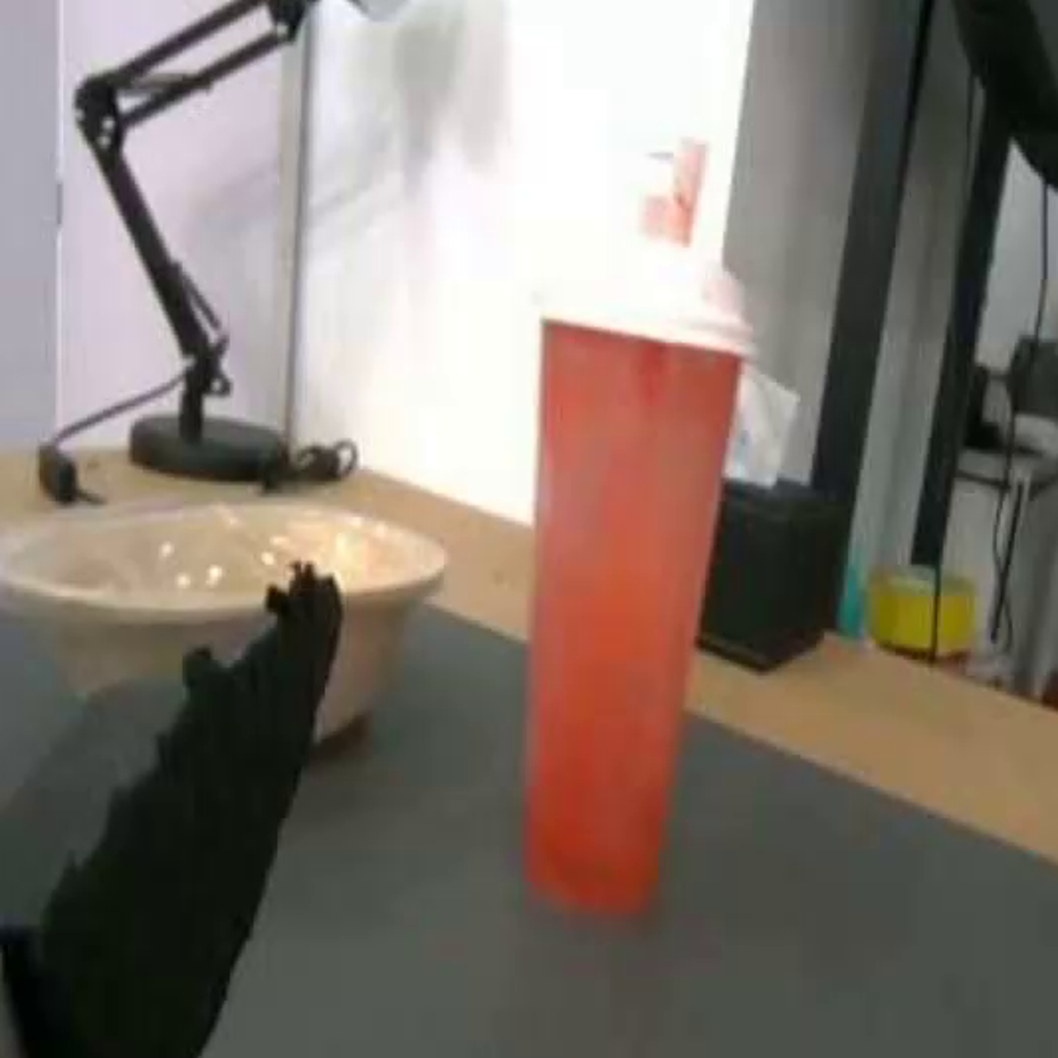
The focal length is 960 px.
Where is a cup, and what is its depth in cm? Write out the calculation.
Location: (640, 361)
Edges: (536, 563), (702, 591)
Size in the image = √((702 − 536)² + (591 − 563)²) = 168 px
True size ≈ 6.5 cm
Distance from the camera = focal length × true size ÷ size in the image = 960 × 6.5 ÷ 168 = 37.1 cm
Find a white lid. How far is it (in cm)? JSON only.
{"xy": [640, 288], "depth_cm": 33.8}
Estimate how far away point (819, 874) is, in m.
0.488
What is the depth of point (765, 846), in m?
0.502
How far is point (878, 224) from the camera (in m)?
0.913
